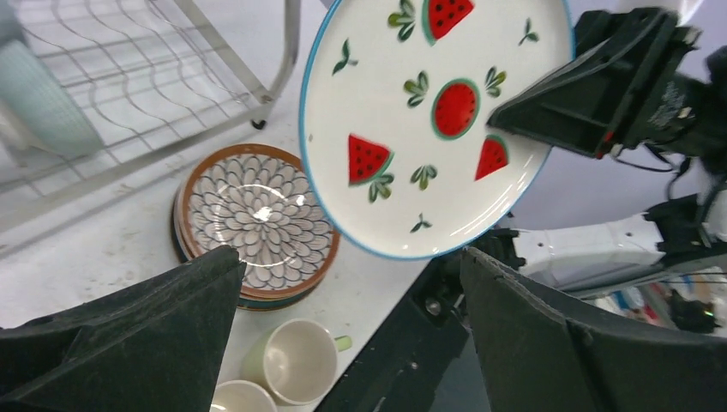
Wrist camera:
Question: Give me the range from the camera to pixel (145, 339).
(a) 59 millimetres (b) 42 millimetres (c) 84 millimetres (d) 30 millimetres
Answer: c

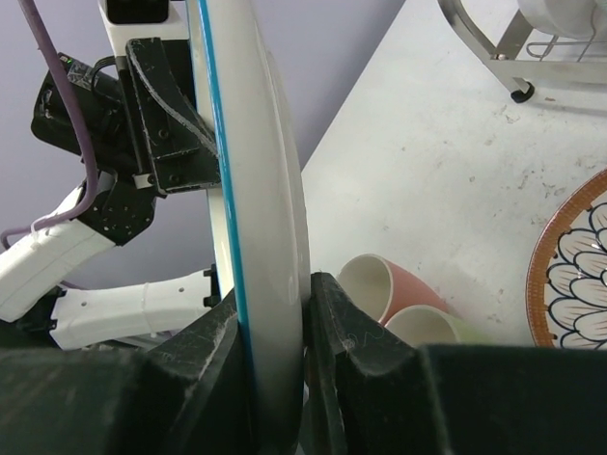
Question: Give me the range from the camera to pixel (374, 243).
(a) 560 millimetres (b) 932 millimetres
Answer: a

